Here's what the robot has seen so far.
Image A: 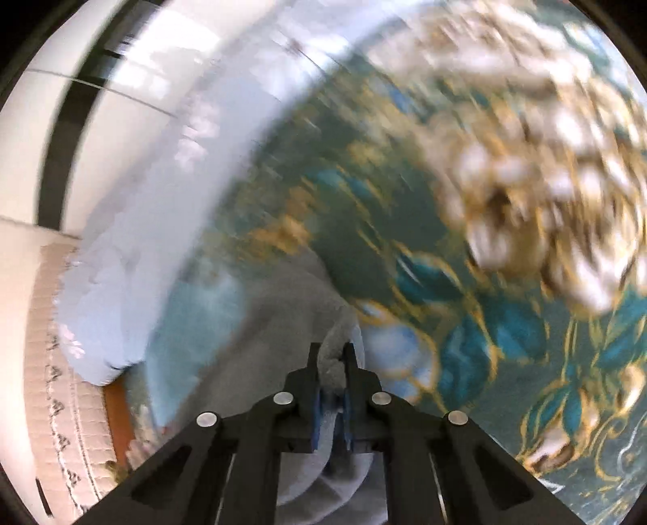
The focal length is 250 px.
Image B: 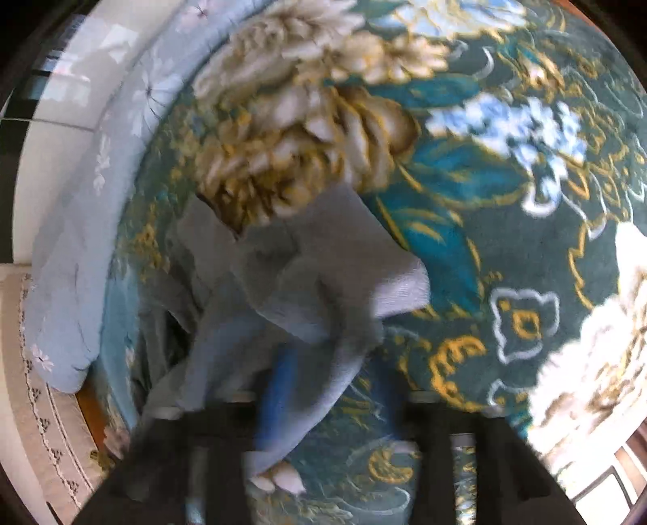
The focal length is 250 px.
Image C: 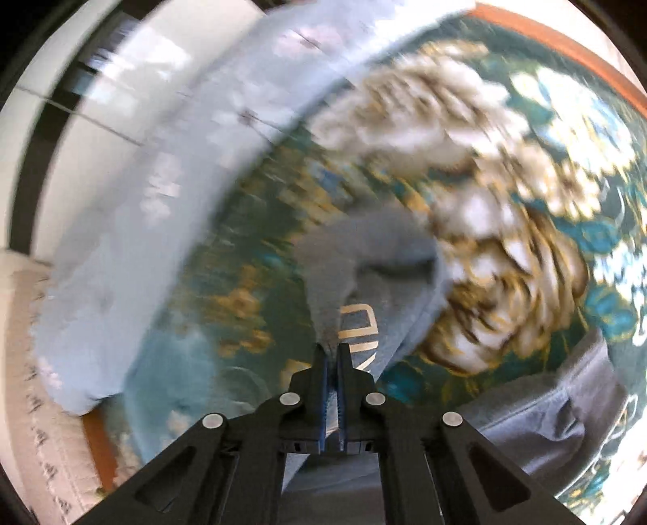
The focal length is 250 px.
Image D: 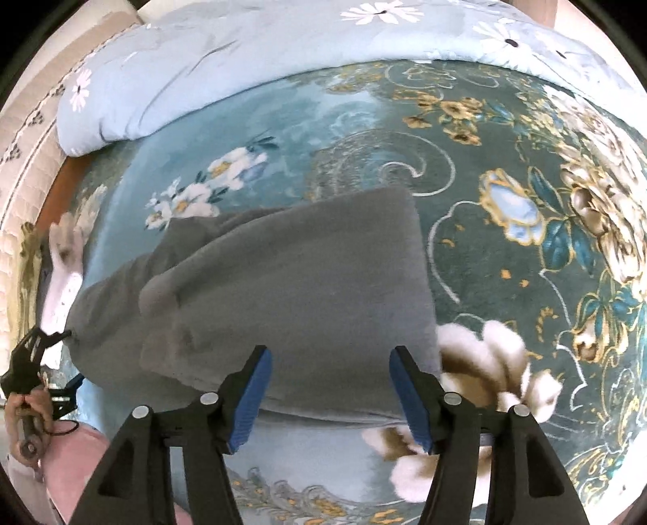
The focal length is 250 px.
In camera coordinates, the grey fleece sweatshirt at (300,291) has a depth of seventeen centimetres.
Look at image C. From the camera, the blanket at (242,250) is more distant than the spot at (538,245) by seventeen centimetres.
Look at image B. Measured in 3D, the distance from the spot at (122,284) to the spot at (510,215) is sixty-two centimetres.
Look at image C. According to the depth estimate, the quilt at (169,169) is forty centimetres from the camera.
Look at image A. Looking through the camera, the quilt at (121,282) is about fifty-four centimetres away.
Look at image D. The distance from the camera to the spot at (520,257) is sixteen centimetres.
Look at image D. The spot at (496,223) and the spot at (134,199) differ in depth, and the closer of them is the spot at (496,223).
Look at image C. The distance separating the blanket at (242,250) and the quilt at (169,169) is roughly thirty centimetres.
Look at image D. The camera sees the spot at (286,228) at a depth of eighteen centimetres.
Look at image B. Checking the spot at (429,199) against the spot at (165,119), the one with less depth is the spot at (429,199).
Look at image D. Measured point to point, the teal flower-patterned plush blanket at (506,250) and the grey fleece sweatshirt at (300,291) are seventeen centimetres apart.
